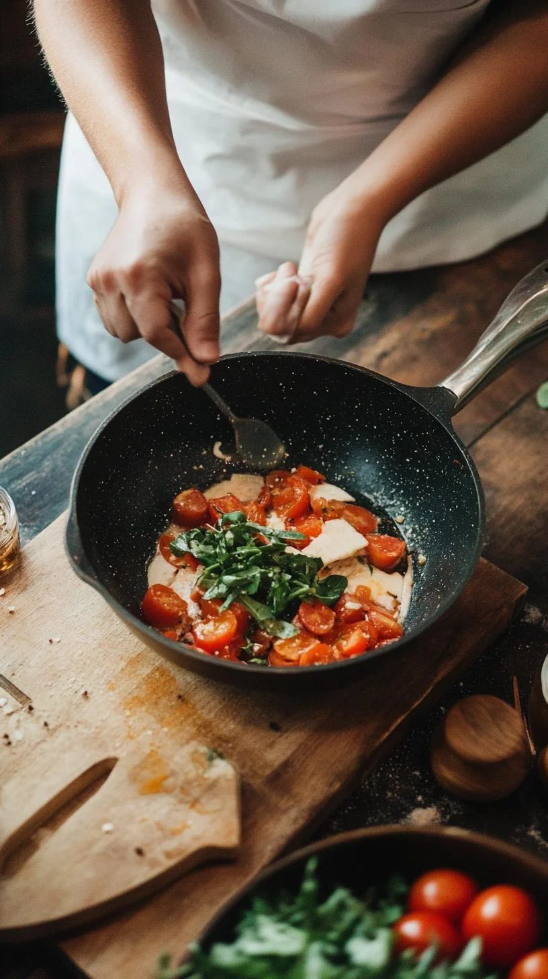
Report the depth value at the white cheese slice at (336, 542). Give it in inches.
34.7 inches.

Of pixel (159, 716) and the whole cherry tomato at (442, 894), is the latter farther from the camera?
No.

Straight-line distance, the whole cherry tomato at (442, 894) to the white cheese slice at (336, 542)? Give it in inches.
11.4 inches.

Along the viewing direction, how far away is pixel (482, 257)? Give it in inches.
47.1 inches.

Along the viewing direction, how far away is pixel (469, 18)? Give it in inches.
38.5 inches.

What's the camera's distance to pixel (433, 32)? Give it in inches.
38.9 inches.

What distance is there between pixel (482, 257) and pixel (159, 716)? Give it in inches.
24.9 inches.

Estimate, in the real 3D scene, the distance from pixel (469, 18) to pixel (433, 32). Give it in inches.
1.2 inches.

